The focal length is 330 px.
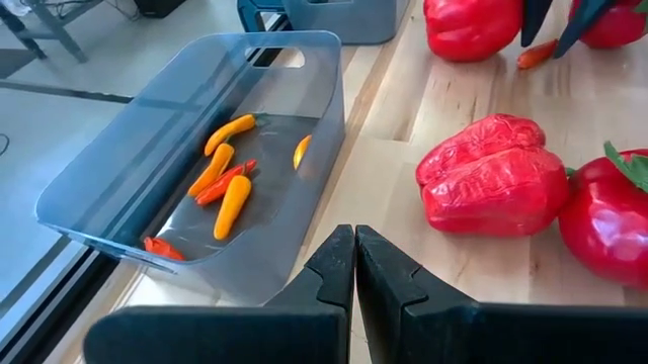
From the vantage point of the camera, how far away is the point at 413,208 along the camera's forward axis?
230mm

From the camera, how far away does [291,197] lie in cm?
19.4

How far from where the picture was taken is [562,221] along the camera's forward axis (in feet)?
0.57

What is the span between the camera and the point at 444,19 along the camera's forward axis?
291 millimetres

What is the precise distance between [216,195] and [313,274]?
0.21m

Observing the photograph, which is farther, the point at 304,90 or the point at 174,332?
the point at 304,90

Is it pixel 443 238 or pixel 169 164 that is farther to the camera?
pixel 169 164

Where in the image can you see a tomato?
(618,212)

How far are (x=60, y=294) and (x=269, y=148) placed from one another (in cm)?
18.3

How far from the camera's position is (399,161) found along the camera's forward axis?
0.852ft

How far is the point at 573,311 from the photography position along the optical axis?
0.04m

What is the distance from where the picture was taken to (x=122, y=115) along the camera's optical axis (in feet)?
0.77

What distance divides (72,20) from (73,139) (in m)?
1.63

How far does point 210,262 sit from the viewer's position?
0.14 metres

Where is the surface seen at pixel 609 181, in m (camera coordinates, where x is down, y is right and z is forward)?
(-0.002, 0.134, 0.154)

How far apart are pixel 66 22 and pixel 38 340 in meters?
3.60

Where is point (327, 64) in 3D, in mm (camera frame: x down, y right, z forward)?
(-96, 1, 260)

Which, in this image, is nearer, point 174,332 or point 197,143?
point 174,332
